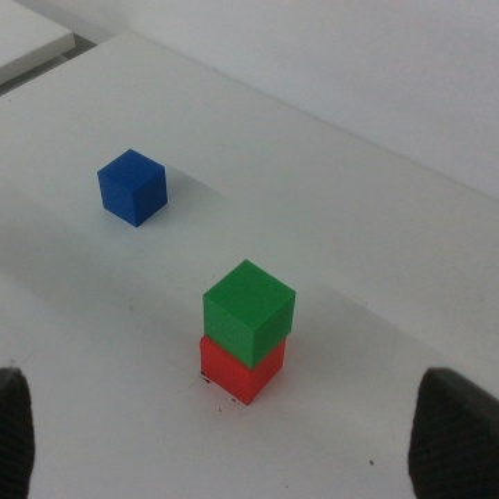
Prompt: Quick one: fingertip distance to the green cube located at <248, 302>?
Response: Around 13.3 in

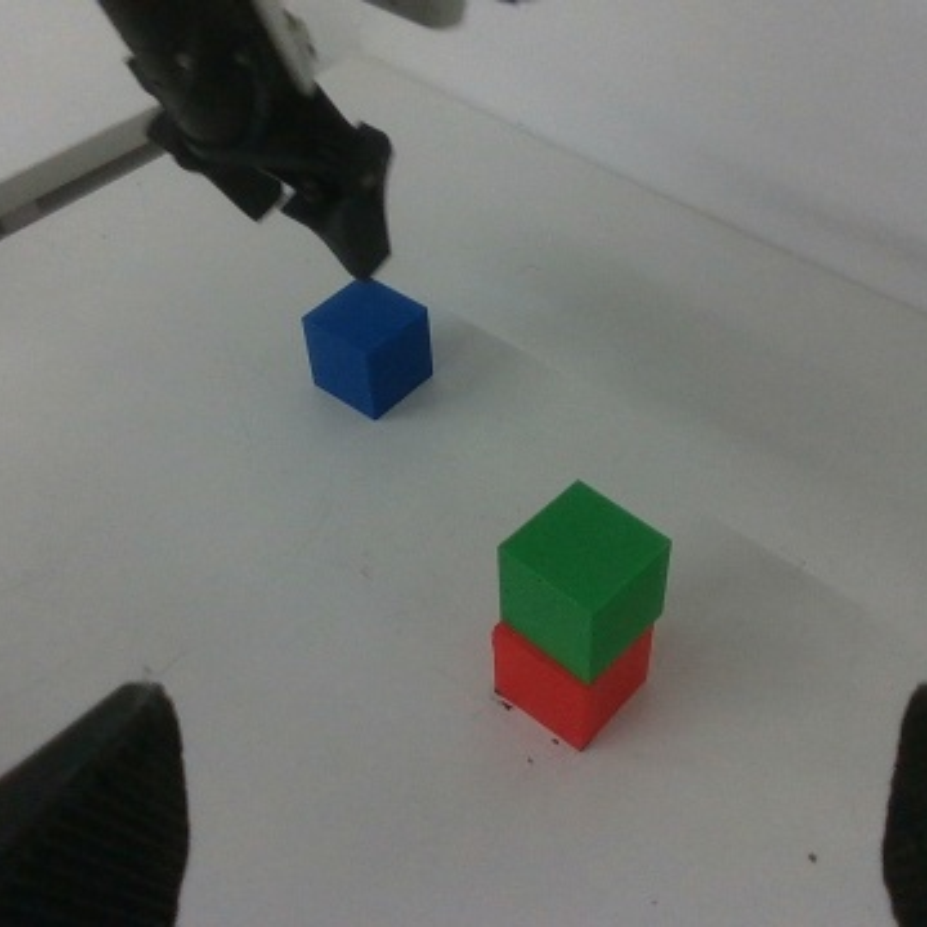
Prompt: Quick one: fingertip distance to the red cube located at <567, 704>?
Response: Around 15.3 in

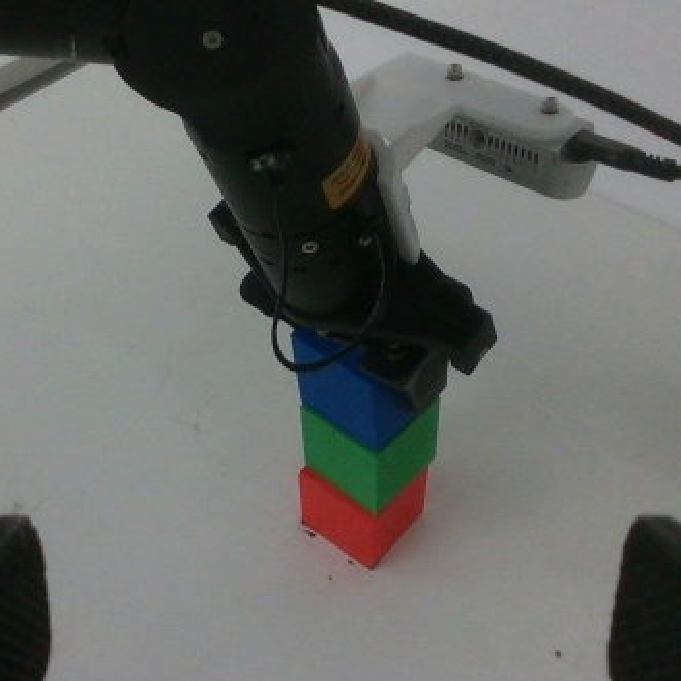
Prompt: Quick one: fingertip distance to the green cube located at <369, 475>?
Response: Around 13.3 in

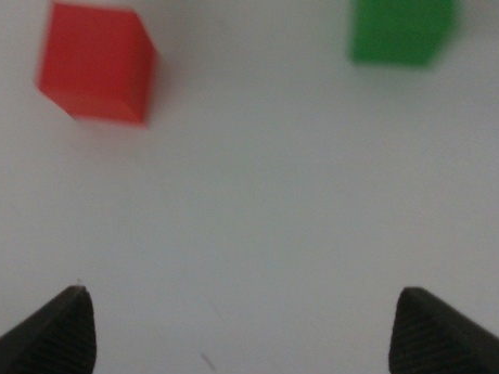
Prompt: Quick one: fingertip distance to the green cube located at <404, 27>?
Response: Around 8.3 in

